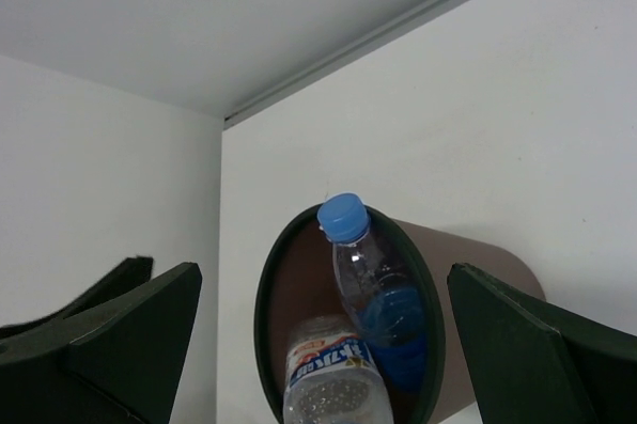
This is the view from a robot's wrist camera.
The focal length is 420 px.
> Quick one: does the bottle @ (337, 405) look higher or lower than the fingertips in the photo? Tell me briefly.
In the photo, the bottle @ (337, 405) appears lower than the fingertips.
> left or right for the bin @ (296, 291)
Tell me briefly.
Looks like left.
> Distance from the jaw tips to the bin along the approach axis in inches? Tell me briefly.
Approx. 5.0 inches.
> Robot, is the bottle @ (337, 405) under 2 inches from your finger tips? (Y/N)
N
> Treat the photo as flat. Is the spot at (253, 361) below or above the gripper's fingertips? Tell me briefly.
The spot at (253, 361) appears below the gripper's fingertips in the photo.
